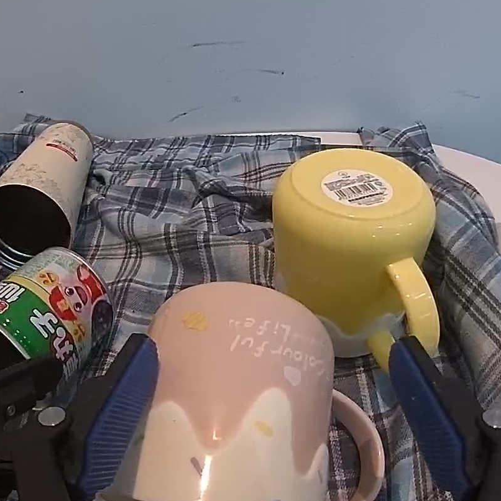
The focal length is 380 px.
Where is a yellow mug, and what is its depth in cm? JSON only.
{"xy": [355, 218], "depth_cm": 16.0}
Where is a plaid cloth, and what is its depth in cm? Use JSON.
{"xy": [172, 212], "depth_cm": 30.3}
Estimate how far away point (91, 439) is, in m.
0.067
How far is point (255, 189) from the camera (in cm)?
29.8
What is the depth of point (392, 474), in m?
0.146
